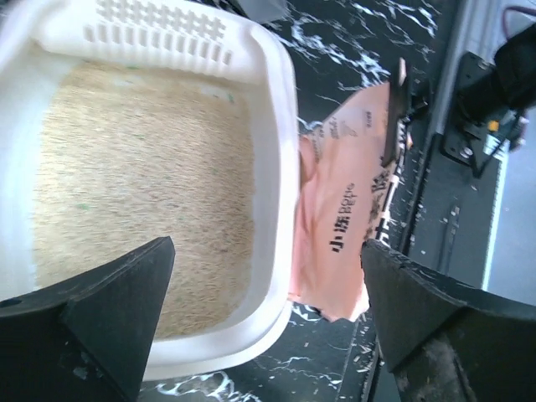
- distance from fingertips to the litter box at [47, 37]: 11.8 in
